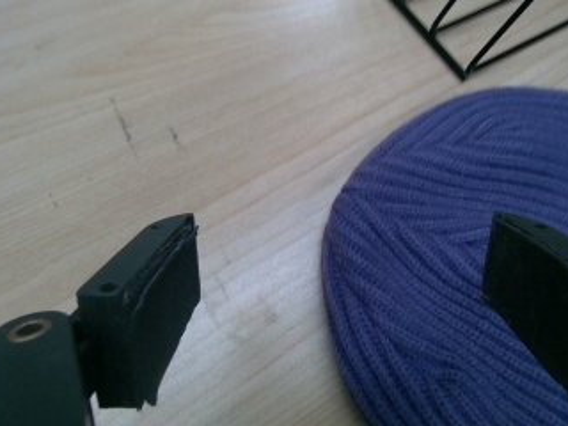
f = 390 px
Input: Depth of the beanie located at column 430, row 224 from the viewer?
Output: Maybe 16.3 cm.
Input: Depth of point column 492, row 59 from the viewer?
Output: Maybe 21.5 cm.
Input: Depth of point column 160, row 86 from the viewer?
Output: Maybe 21.1 cm.
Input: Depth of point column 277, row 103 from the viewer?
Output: Maybe 20.6 cm.
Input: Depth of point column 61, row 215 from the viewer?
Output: Maybe 18.4 cm.
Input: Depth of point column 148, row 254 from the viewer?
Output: Maybe 7.8 cm.
